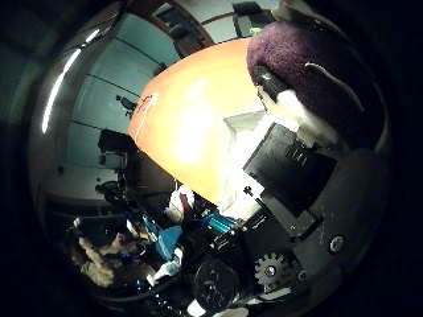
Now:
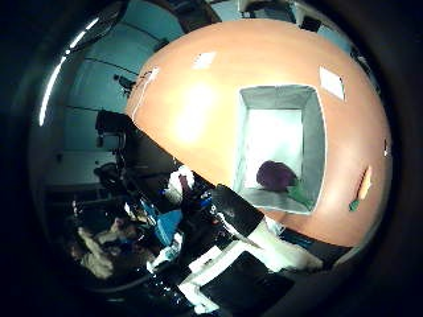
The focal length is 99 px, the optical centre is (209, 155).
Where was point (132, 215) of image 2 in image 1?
[134, 232]
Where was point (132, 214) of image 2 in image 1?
[134, 230]
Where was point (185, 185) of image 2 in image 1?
[185, 203]
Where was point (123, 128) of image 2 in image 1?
[125, 149]
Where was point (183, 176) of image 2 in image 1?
[183, 194]
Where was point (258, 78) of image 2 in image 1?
[243, 102]
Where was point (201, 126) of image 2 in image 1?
[197, 148]
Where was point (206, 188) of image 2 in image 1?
[206, 206]
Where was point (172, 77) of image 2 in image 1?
[170, 102]
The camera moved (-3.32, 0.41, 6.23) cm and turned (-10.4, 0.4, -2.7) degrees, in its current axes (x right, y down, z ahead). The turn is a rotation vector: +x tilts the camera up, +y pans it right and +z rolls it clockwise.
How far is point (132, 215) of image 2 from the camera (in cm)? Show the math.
Same point in image 1: (134, 232)
Lens distortion: too large to triangulate
Depth by eye ~ 70.3 cm
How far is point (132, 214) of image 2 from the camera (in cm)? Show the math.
Same point in image 1: (134, 230)
Lens distortion: too large to triangulate
Depth by eye ~ 70.9 cm
